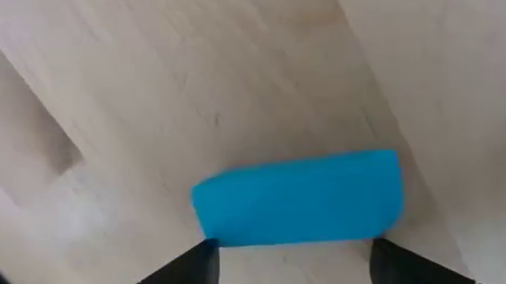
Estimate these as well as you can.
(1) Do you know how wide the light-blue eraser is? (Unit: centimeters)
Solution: I'd say 2.2 cm.
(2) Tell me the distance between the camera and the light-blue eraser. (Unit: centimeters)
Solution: 9.4 cm from the camera.
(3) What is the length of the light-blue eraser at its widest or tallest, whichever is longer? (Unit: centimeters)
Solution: close to 5.7 cm
